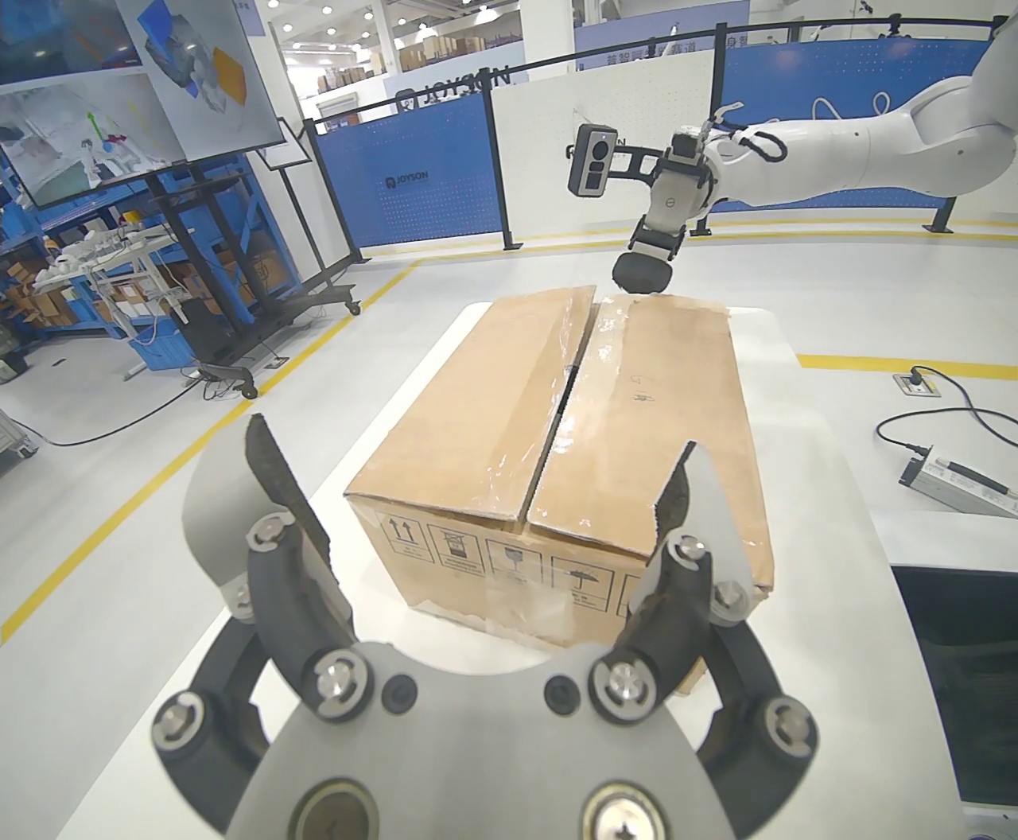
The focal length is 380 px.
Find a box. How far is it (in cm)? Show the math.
Location: (507, 503)
Edges: (352, 507), (751, 436)
Size in the image = √((751 - 352)² + (507 - 436)²) = 405 px
Physical size ≈ 25.9 cm
Depth = focal length × physical size / size in the image = 380 × 25.9 / 405 = 24.3 cm
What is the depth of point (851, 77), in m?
1.85
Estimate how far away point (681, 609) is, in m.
0.07
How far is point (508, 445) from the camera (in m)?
0.26
